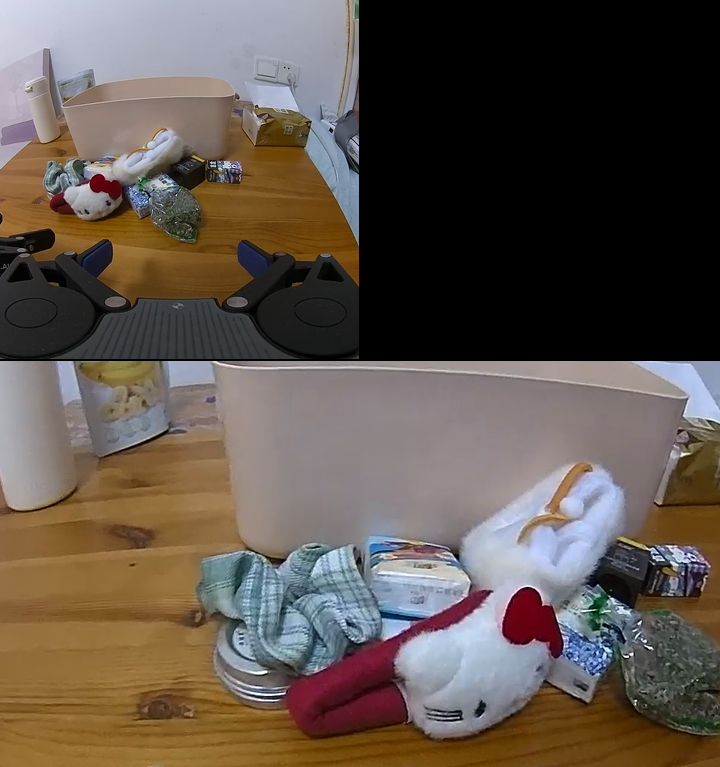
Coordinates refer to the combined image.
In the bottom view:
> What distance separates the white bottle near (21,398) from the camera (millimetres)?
Approximately 322 mm.
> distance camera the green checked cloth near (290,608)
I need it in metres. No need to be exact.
Approximately 0.22 m.
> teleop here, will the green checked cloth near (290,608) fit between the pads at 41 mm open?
No.
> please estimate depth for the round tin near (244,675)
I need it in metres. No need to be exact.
Approximately 0.23 m.
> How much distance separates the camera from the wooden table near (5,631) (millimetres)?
Approximately 271 mm.
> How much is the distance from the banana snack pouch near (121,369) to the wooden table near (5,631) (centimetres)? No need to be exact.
Approximately 29 cm.
